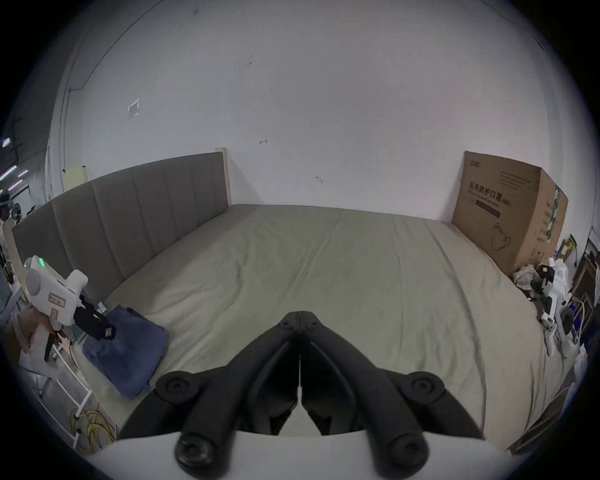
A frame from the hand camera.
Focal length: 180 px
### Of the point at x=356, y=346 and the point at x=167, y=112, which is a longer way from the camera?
The point at x=167, y=112, by depth.

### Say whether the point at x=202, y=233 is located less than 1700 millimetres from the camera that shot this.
yep

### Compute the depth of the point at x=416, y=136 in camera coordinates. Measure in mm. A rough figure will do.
Approximately 736 millimetres.

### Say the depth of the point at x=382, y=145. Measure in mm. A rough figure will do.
Approximately 810 millimetres.

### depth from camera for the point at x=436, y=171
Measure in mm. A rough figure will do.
Approximately 795 millimetres.

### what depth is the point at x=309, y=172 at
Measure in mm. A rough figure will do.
I'd say 960 millimetres.

